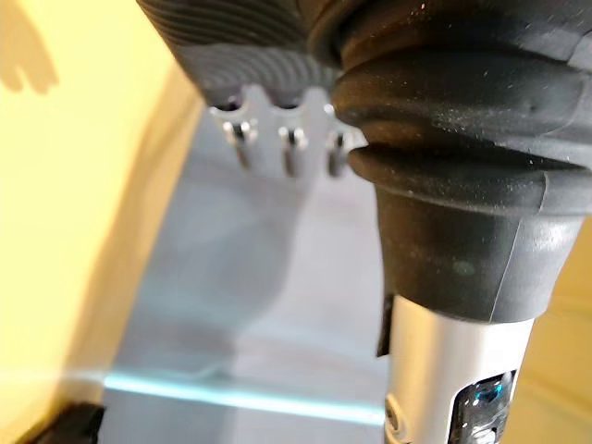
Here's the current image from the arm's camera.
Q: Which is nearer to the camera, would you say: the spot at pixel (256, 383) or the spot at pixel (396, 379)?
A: the spot at pixel (396, 379)
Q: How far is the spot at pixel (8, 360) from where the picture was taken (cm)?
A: roughly 20.2 cm
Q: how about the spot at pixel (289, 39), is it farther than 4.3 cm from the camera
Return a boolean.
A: true
